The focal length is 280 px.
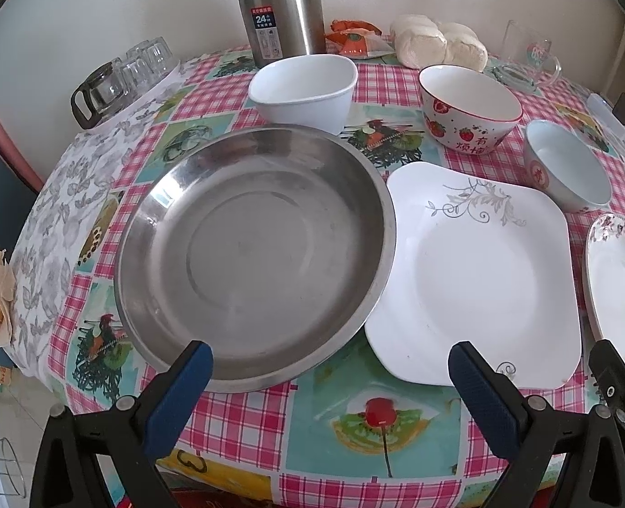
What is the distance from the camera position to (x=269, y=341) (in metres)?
0.19

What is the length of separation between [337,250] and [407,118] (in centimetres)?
19.0

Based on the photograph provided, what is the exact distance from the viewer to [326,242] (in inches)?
8.72

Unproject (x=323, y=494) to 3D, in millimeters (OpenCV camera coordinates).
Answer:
(5, 157, 133)

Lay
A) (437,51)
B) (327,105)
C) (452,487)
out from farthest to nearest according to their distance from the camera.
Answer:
(437,51)
(327,105)
(452,487)

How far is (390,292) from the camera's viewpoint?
0.18m

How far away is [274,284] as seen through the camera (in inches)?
8.31

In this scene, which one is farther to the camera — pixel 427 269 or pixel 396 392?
pixel 427 269

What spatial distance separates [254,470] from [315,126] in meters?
0.30

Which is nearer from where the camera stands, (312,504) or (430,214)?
(312,504)

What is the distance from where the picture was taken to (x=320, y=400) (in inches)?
6.49

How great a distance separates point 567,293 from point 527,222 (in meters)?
0.07

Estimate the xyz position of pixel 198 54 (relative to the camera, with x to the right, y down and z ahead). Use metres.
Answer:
(-0.281, -0.480, 0.504)

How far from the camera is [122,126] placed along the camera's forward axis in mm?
397

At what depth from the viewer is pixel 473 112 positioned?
25.0 centimetres

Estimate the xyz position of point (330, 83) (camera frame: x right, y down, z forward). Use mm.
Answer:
(19, -201, 286)

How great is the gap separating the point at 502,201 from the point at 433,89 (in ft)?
0.49

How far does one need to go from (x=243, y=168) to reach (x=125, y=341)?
202 mm

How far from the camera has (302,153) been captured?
252mm

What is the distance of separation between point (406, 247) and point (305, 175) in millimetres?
118

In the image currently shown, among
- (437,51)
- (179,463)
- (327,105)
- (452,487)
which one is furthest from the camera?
(437,51)

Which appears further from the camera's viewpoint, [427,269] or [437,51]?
[437,51]

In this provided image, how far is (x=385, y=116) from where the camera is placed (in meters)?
0.29
